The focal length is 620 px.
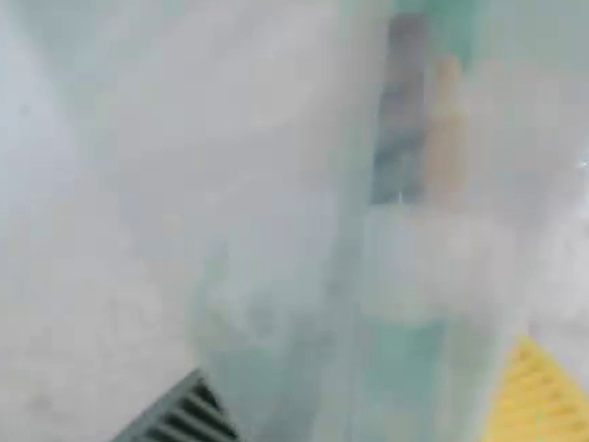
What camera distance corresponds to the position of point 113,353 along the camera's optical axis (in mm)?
228

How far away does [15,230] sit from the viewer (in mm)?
266

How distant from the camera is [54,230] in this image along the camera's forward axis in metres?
0.265

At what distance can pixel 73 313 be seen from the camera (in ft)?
0.785

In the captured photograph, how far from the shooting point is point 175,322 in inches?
9.17

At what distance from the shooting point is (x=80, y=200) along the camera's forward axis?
10.78 inches

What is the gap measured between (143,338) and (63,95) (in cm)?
14.7

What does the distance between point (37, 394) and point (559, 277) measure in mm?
191

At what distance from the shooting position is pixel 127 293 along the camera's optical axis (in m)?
0.243

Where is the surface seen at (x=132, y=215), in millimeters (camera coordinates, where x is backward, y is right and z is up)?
(-266, -67, 2)

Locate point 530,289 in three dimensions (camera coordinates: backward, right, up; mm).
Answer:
(-227, 88, -26)

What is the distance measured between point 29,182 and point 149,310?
9.1 cm

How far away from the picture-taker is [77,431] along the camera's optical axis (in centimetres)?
21.1

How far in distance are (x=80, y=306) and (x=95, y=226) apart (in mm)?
38

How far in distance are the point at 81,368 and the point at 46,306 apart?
0.105 ft

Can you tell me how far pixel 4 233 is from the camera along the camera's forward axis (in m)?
0.266

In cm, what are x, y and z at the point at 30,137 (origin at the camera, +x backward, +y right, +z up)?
(-30.0, -12.2, 3.9)
